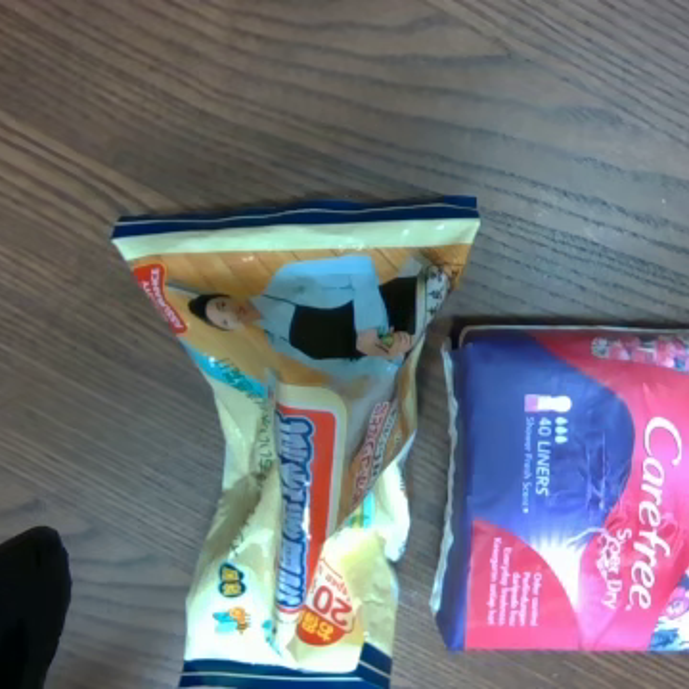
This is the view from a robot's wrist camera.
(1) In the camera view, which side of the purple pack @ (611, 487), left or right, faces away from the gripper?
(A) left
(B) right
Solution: (B) right
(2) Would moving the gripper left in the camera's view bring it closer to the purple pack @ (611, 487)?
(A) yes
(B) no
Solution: (B) no
